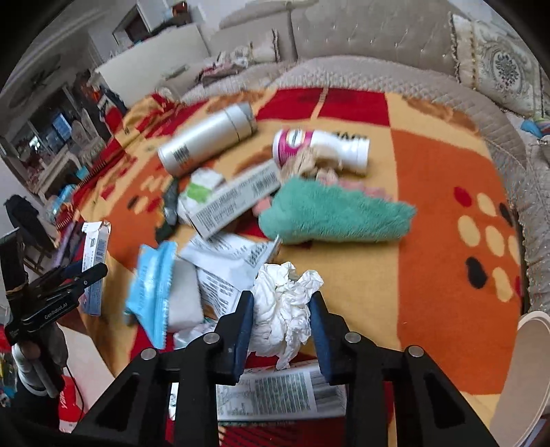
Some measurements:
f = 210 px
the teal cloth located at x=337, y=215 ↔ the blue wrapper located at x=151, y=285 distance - 0.155 m
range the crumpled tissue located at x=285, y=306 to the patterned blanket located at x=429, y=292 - 0.128 m
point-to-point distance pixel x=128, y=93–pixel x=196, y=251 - 1.750 m
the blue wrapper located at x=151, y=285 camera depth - 0.146 m
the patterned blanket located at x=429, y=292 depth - 0.141 m
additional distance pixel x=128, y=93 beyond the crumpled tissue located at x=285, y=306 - 0.882 m
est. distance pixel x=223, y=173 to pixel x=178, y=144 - 0.093 m
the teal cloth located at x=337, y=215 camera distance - 0.154 m
